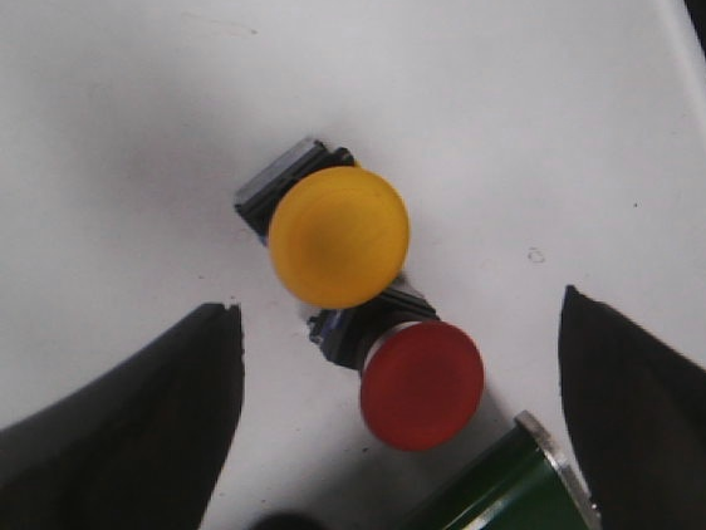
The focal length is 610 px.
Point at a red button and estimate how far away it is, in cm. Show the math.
Location: (422, 379)
Edge pixels: (374, 433), (469, 339)
Span in the image = sqrt((469 - 374)^2 + (433 - 339)^2) = 134 px
True span: about 3.8 cm
Depth = focal length * true span / span in the image = 610 * 3.8 / 134 = 17.3 cm
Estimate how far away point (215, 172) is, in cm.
22.0
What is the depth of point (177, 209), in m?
0.218
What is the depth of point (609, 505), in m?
0.095
